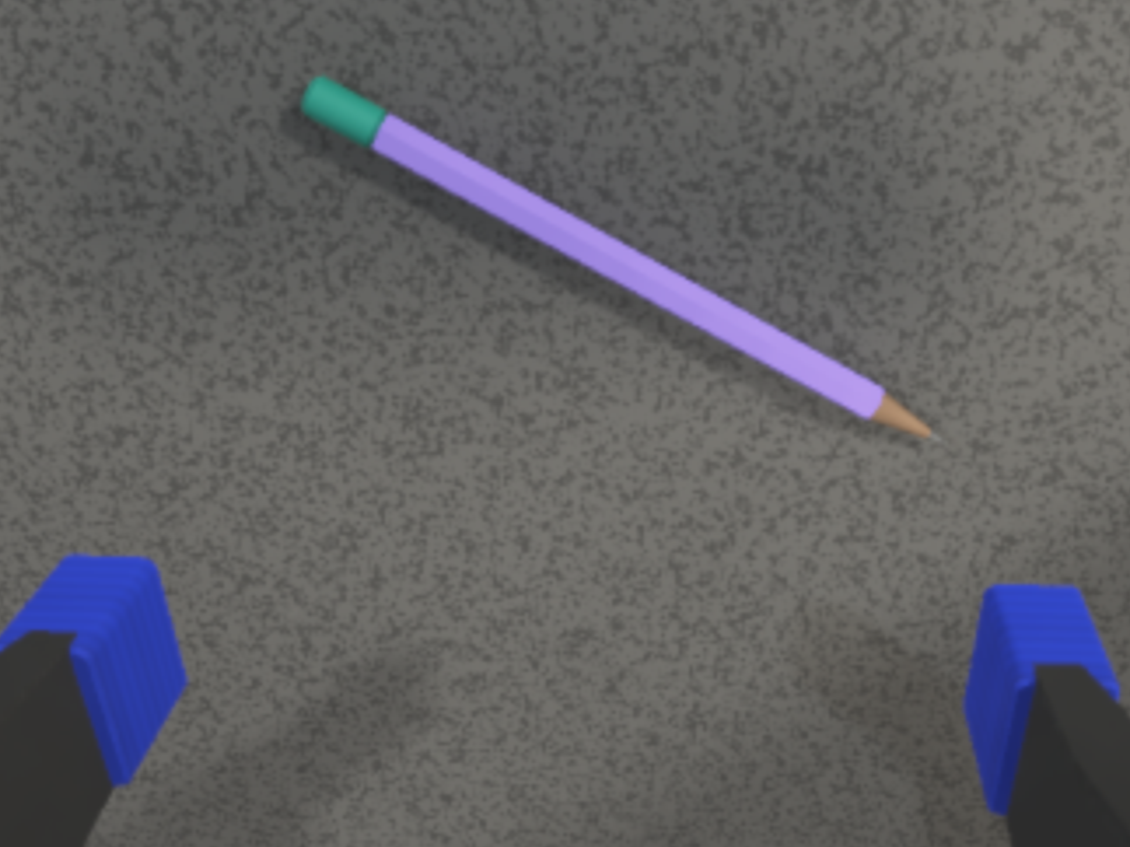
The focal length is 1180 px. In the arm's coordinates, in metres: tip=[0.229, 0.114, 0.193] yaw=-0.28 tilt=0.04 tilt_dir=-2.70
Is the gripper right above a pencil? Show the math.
Pencil: at (599, 253)
Where the gripper would land: (645, 294)
Gap right in the picture ~ -0.007 m
Gap up in the picture ~ 0.011 m
Picture right, in the arm's axes = (cos(yaw), sin(yaw)) = (cos(-0.28), sin(-0.28)) = (0.961, -0.276)
Picture up, in the arm's axes = (-sin(yaw), cos(yaw)) = (0.276, 0.961)
Move = gap right * picture right + gap up * picture up = -0.007 * (0.961, -0.276) + 0.011 * (0.276, 0.961) = (-0.004, 0.013) m
New position = tip + move = (0.229, 0.114) + (-0.004, 0.013) = (0.225, 0.127) m
Distance to move = sqrt((-0.004)**2 + 0.013**2) = 0.014 m
Lined up (within 0.02 m)? 0.014 < 0.02, so yes
